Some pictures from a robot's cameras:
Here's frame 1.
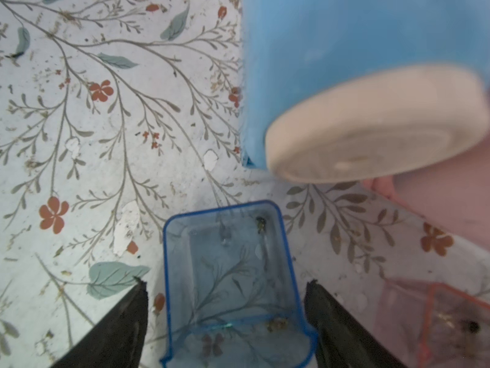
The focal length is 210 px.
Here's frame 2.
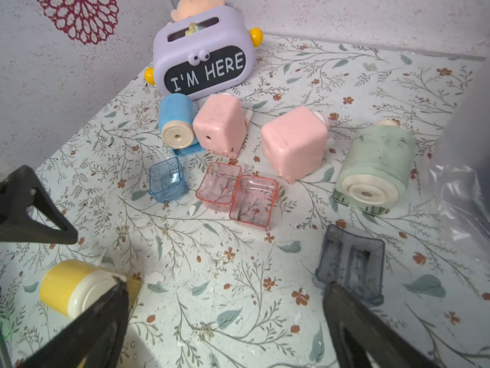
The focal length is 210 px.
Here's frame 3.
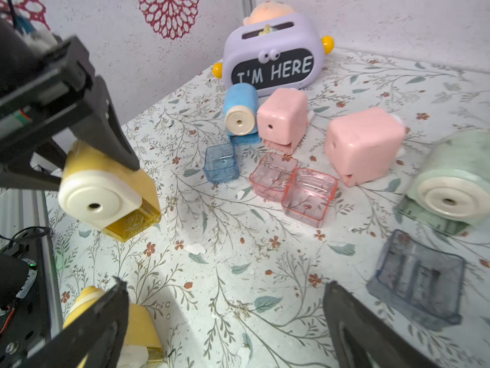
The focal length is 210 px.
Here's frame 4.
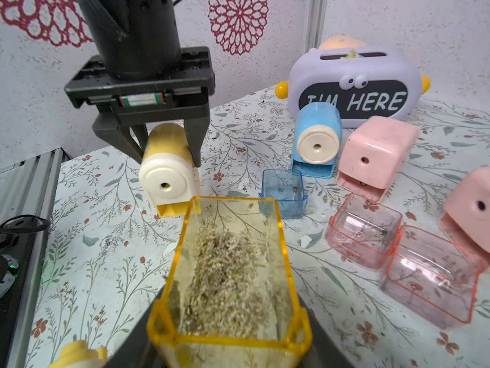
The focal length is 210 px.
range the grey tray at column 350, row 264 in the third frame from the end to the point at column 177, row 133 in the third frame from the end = 27.1 centimeters
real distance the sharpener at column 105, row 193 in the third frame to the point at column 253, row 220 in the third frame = 18.7 centimeters
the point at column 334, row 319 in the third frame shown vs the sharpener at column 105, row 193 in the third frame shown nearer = the point at column 334, row 319 in the third frame shown
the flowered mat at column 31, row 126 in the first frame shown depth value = 11.7 centimeters
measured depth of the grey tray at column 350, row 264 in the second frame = 24.2 centimeters
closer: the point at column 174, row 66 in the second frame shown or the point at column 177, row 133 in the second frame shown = the point at column 177, row 133 in the second frame shown
